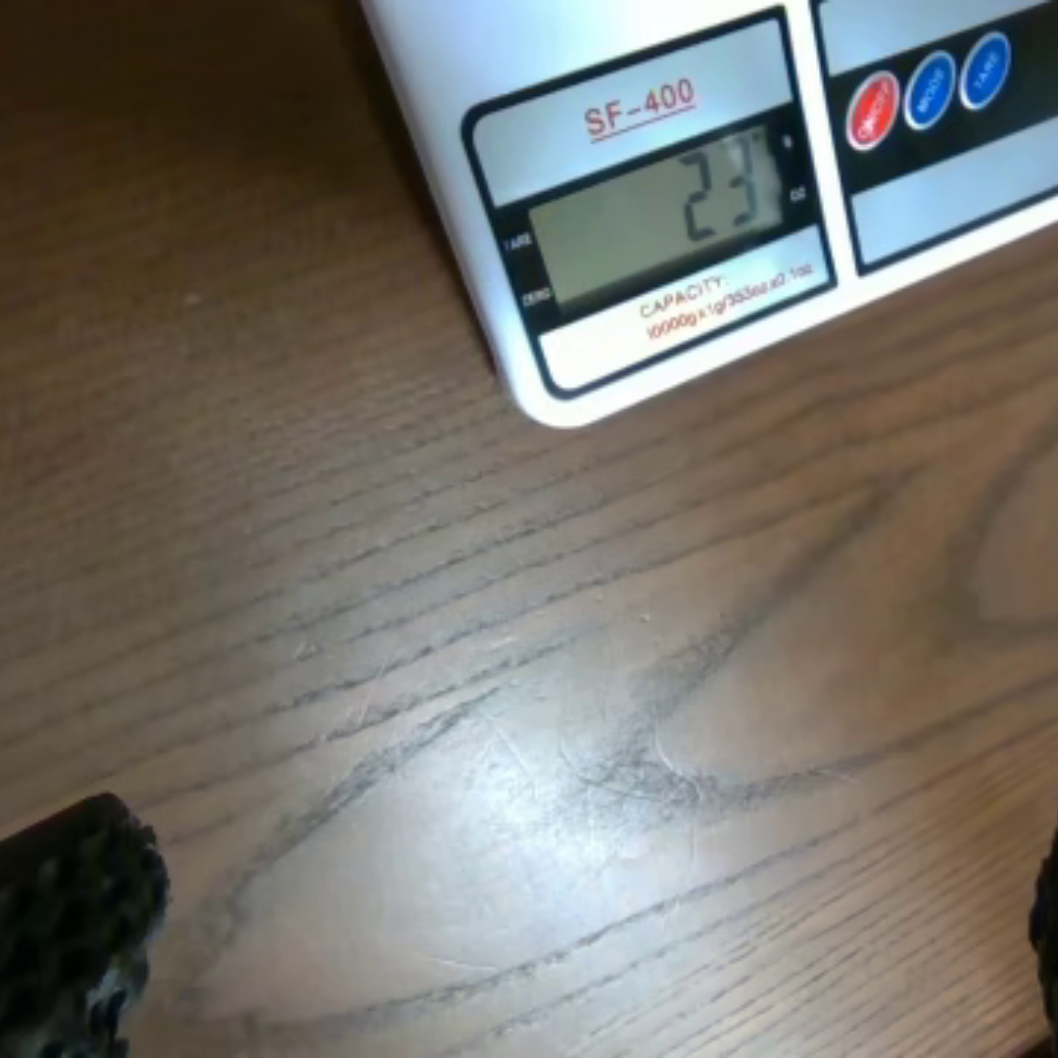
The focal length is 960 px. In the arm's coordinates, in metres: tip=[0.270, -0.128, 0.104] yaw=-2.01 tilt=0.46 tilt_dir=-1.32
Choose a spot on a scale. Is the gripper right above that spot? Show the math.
Scale: pixel (715, 163)
Spot straight below the gripper: (411, 602)
Error right in the picture ≈ 0.057 m
Error up in the picture ≈ 0.088 m
Picture right, in the arm's axes = (cos(yaw), sin(yaw)) = (cos(-2.01), sin(-2.01)) = (-0.425, -0.905)
Picture up, in the arm's axes = (-sin(yaw), cos(yaw)) = (0.905, -0.425)
Move = error right × picture right + error up × picture up = 0.057 × (-0.425, -0.905) + 0.088 × (0.905, -0.425) = (0.055, -0.089) m
Target = tip + move = (0.270, -0.128) + (0.055, -0.089) = (0.325, -0.217) m
Length of the move = √(0.055² + (-0.089)²) = 0.105 m
Lined up (within 0.02 m)? 0.105 ≥ 0.02, so no
